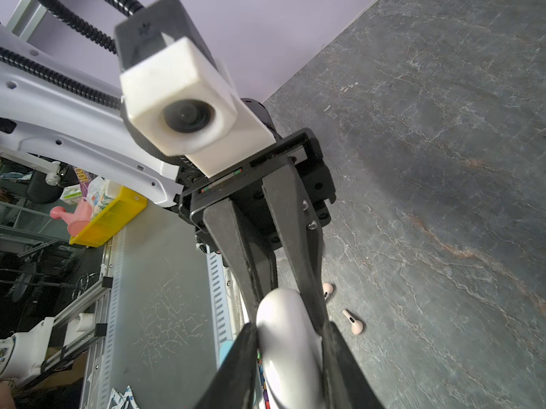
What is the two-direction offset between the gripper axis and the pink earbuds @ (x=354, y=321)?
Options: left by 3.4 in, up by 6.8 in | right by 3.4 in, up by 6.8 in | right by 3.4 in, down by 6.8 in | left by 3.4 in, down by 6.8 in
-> right by 3.4 in, down by 6.8 in
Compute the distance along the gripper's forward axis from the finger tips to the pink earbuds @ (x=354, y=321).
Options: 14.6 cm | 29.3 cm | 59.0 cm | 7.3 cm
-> 14.6 cm
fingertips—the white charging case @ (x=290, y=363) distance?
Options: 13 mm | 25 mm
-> 13 mm
